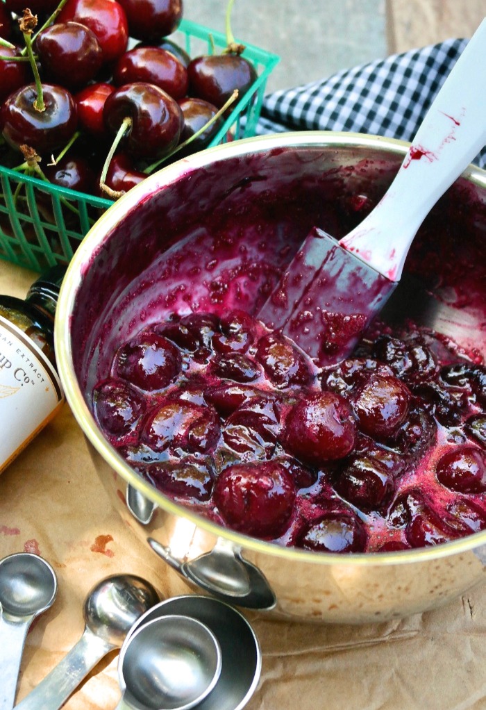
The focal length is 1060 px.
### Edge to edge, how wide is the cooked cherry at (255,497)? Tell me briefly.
For the cooked cherry at (255,497), the width is 2.3 cm.

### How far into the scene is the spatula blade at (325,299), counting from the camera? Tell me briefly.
Relative to the camera, the spatula blade at (325,299) sits at a depth of 36.5 cm.

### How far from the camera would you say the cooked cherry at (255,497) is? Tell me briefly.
The cooked cherry at (255,497) has a depth from the camera of 29.8 cm.

